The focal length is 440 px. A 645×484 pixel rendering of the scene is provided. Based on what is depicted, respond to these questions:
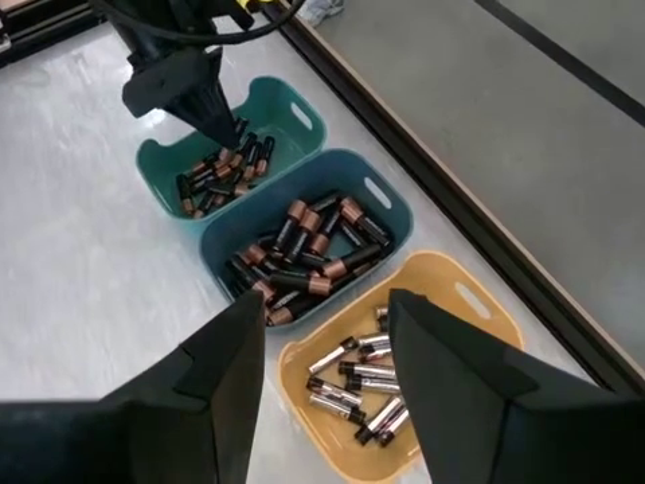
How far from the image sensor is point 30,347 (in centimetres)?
34.8

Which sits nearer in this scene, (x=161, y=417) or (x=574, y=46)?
(x=161, y=417)

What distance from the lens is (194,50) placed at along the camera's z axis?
262 mm

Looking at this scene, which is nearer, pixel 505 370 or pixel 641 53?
pixel 505 370

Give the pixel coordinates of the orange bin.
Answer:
(464, 316)

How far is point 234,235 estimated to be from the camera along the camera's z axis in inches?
14.25

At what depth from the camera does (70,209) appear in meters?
0.406

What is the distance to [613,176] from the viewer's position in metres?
1.414

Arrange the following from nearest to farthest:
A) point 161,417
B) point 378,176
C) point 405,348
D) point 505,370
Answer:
point 161,417 → point 505,370 → point 405,348 → point 378,176

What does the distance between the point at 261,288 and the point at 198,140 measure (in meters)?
0.161

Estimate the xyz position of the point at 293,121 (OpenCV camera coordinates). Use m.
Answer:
(-0.028, -0.115, 0.415)

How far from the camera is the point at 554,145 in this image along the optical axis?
1.463 m

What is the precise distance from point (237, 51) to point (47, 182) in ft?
0.829

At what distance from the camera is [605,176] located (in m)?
1.414

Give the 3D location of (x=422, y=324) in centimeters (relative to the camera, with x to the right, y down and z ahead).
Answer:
(1.9, 1.6, 8.6)

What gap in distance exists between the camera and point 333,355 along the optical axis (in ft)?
1.103

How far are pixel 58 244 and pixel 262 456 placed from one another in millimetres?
267

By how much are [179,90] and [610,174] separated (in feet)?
4.981
